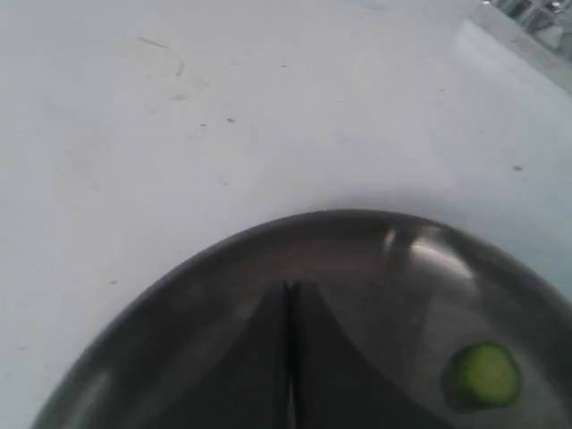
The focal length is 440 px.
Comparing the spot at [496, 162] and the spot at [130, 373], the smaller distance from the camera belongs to the spot at [130, 373].
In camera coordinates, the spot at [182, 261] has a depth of 194 mm.
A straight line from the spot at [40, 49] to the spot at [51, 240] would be 107 mm long.
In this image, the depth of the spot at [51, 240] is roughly 192 mm.
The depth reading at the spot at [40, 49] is 232 mm.
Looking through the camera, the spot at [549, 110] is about 267 mm away.
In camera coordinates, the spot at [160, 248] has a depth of 195 mm.
